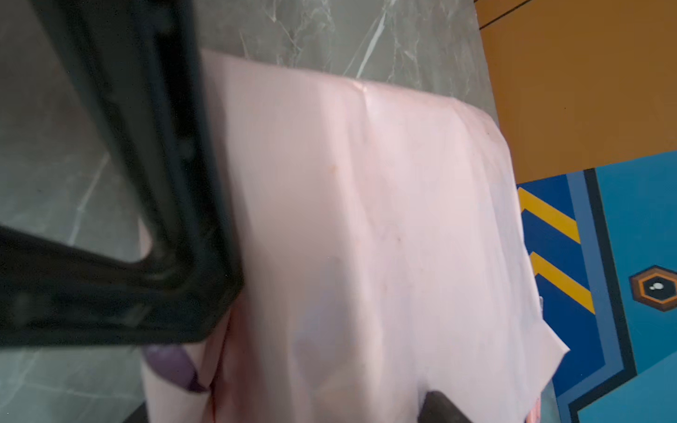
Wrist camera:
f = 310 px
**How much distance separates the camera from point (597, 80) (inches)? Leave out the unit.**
15.9

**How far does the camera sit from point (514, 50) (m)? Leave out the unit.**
0.448

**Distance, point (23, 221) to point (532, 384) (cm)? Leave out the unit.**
22.5

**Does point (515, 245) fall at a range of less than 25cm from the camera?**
Yep.

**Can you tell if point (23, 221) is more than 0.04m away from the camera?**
Yep.

